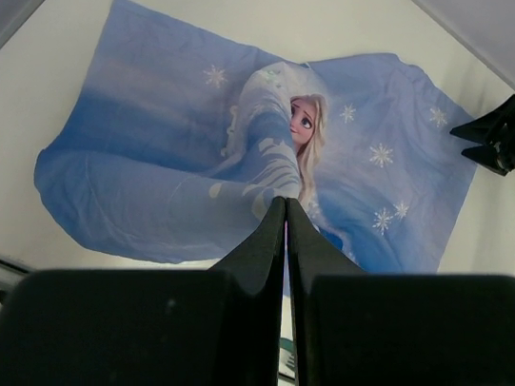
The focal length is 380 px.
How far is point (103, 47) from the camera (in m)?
0.482
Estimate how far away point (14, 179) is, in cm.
42.1
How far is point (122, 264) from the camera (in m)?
0.448
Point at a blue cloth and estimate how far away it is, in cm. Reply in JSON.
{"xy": [170, 158], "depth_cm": 49.3}
